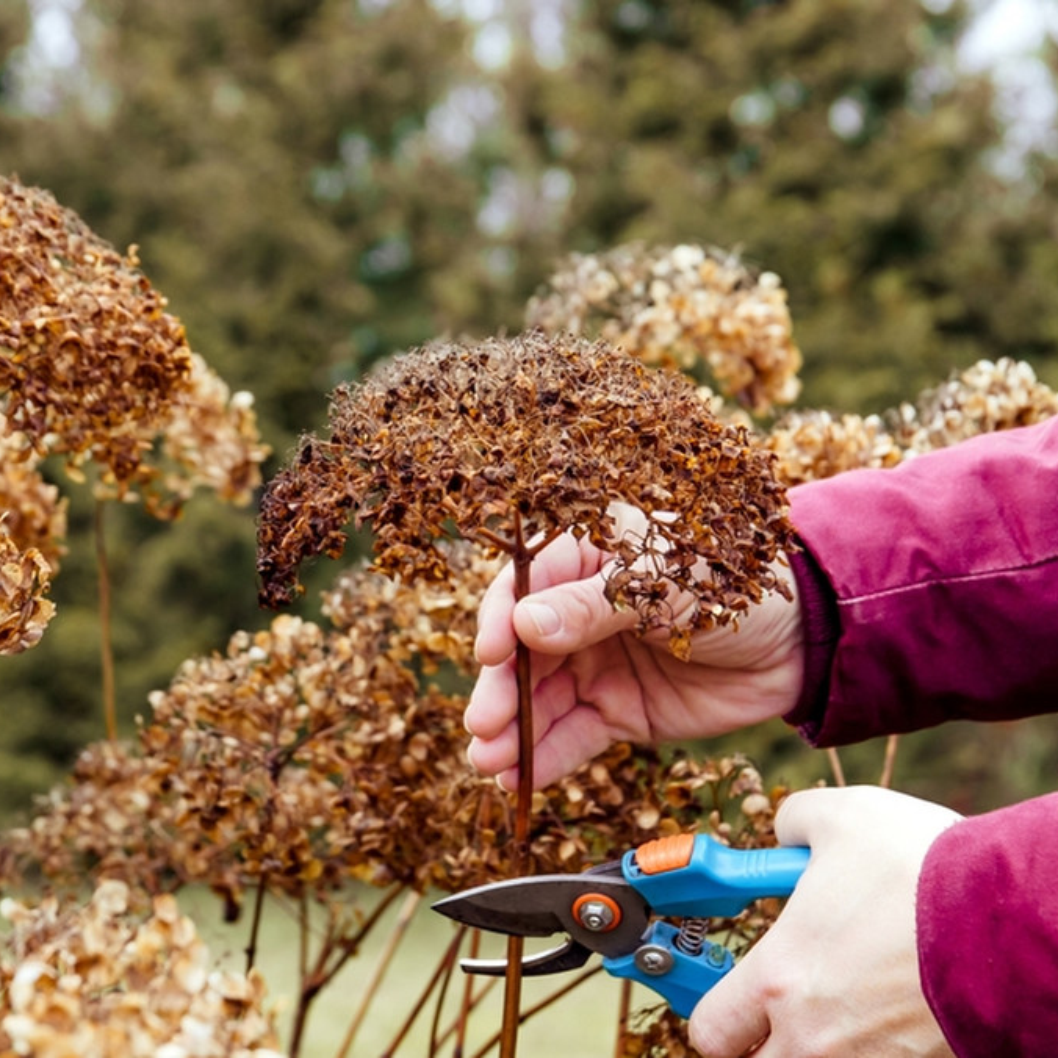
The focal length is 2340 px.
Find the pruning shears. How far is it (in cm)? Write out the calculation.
Location: (636, 914)
Opposite edges: (437, 910), (794, 888)
Span in the image = sqrt((794 - 437)**2 + (910 - 888)**2) = 358 px
Physical span ~ 14.3 cm
Depth = focal length * physical span / span in the image = 2340 * 14.3 / 358 = 93.5 cm
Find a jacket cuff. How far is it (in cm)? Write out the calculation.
Location: (814, 642)
Opposite edges: (808, 548), (814, 745)
Span in the image = sqrt((814 - 808)**2 + (745 - 548)**2) = 197 px
Physical span ~ 9.0 cm
Depth = focal length * physical span / span in the image = 2340 * 9.0 / 197 = 106.9 cm
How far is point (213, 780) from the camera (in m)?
1.07
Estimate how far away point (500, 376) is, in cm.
88.0
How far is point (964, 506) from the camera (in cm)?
106.8
